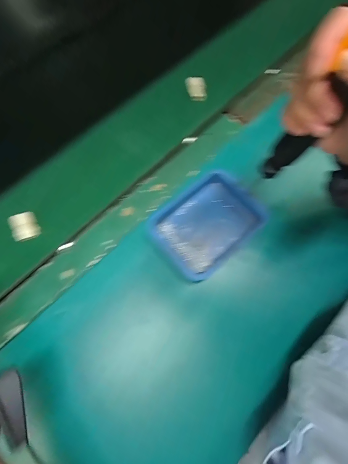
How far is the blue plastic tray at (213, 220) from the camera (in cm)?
36.1
